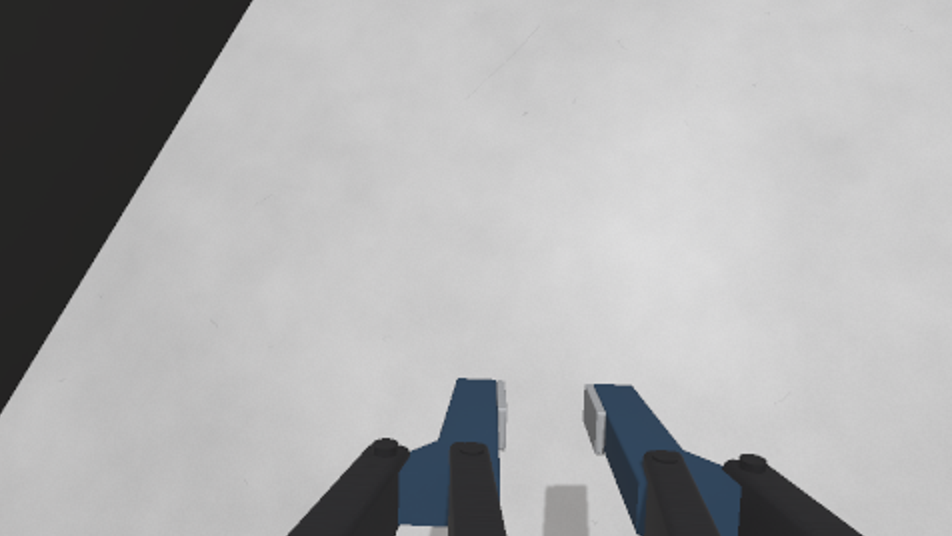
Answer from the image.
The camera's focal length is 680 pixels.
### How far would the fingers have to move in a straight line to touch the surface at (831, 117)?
About 0.159 m.

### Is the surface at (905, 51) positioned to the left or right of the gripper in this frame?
Right.

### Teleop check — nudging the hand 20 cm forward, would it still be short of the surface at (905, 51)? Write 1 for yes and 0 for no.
0

